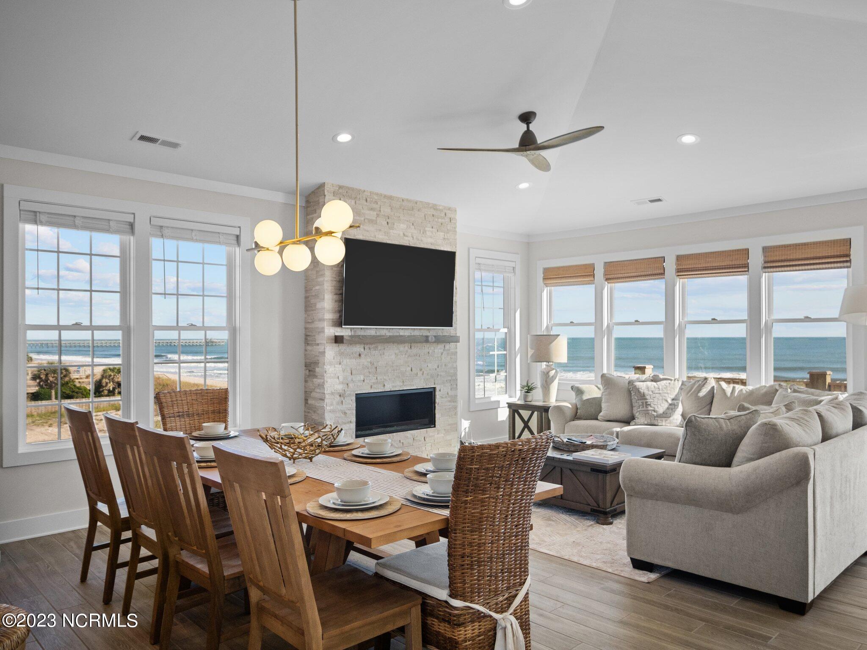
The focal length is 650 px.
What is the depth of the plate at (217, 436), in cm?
421.9
